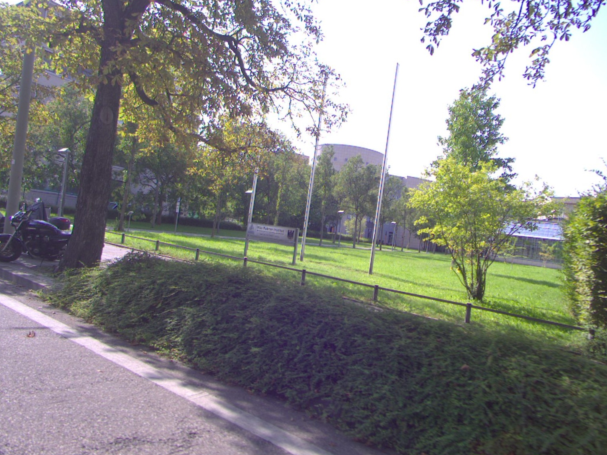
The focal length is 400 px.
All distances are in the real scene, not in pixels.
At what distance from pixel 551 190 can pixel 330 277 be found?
21.1ft

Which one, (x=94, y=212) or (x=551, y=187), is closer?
(x=94, y=212)

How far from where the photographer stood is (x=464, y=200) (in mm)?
9884

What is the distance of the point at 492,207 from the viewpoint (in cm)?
1043

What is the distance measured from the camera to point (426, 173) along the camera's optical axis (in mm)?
11279

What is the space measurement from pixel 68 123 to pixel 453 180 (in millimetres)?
23812

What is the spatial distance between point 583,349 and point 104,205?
9583 millimetres

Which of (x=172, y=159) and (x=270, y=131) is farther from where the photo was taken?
(x=172, y=159)

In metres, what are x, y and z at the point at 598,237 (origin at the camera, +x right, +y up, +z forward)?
(5.75, -0.19, 7.37)

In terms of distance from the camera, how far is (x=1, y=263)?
8.87 m

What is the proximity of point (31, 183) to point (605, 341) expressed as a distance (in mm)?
32175

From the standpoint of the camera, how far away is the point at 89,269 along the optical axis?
6.87 m

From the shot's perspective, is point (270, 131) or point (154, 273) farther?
point (270, 131)

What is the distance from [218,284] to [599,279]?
6.78m

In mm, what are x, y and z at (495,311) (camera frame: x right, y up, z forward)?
(4748, -1987, 9443)

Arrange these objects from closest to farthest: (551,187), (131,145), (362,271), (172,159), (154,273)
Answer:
1. (154,273)
2. (551,187)
3. (362,271)
4. (131,145)
5. (172,159)

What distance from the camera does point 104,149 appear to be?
834cm

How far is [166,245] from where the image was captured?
15.9 meters

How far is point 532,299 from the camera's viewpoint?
12475 millimetres

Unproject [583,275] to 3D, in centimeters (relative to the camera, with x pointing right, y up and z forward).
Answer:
(570, -93, 771)

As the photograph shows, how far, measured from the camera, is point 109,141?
838 cm

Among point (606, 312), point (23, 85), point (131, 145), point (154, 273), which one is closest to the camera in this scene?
point (154, 273)

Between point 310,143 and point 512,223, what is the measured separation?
20.3 feet
